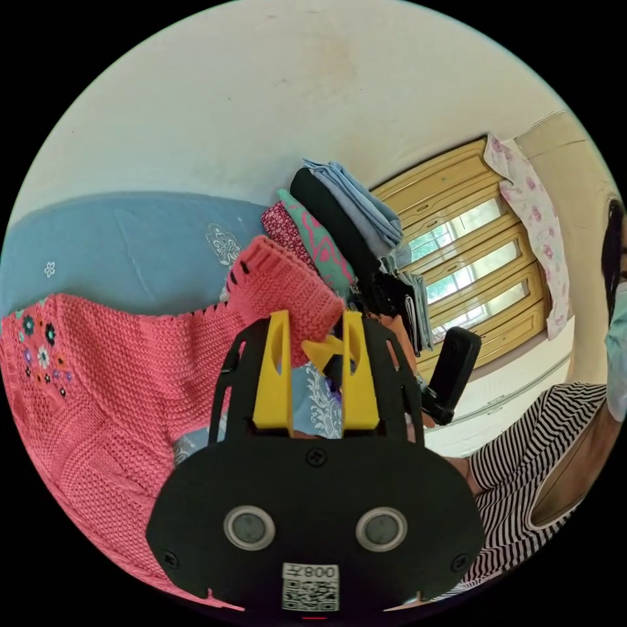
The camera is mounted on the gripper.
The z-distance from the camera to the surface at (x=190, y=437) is 9.3 in.
